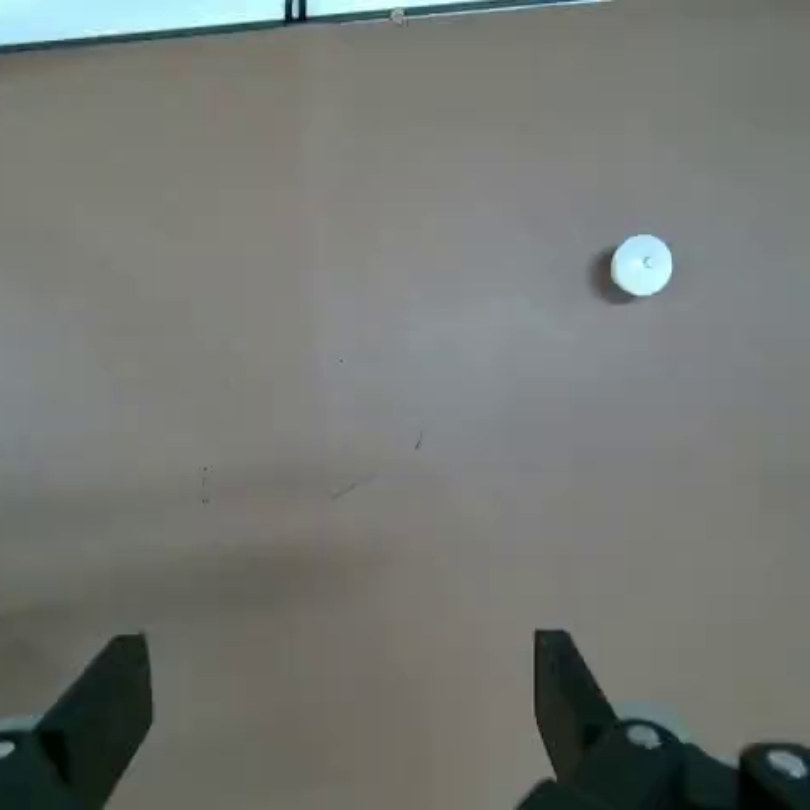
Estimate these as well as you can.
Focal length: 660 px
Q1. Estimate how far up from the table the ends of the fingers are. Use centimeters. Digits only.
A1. 43.5

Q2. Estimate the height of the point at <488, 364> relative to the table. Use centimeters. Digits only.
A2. 0.0

